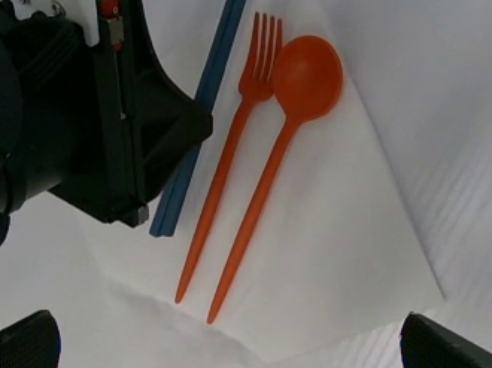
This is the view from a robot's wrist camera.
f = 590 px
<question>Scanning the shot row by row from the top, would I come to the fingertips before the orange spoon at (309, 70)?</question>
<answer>No.</answer>
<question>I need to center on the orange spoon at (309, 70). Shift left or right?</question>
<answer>The side of the gripper that the orange spoon at (309, 70) is on is the right.</answer>
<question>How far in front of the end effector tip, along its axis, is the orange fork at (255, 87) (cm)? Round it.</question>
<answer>The forward distance from the fingertips along the gripper's pointing direction to the orange fork at (255, 87) is 21cm.</answer>
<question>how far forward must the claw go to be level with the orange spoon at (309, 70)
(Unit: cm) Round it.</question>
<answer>Along where the gripper points, the separation between its tips and the orange spoon at (309, 70) is 19cm.</answer>
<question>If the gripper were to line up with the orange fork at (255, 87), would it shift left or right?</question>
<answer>The lateral correction needed for the orange fork at (255, 87) is to the right.</answer>
